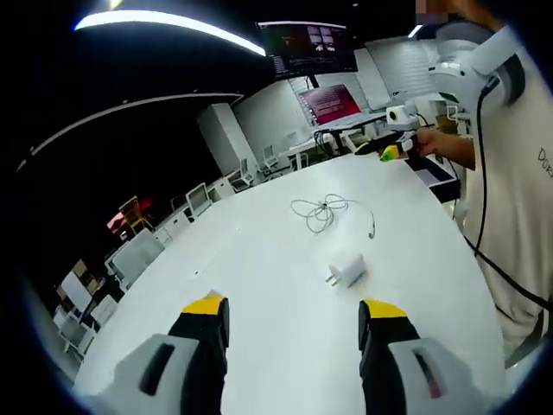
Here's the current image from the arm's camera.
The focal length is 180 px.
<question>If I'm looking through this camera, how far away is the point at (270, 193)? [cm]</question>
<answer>81.4 centimetres</answer>
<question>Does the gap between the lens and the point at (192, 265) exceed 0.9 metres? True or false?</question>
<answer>false</answer>
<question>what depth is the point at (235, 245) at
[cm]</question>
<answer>50.3 centimetres</answer>
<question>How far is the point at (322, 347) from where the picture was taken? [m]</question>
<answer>0.168 metres</answer>
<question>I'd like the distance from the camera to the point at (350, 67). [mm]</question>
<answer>799 millimetres</answer>
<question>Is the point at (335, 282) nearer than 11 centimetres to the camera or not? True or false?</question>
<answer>false</answer>
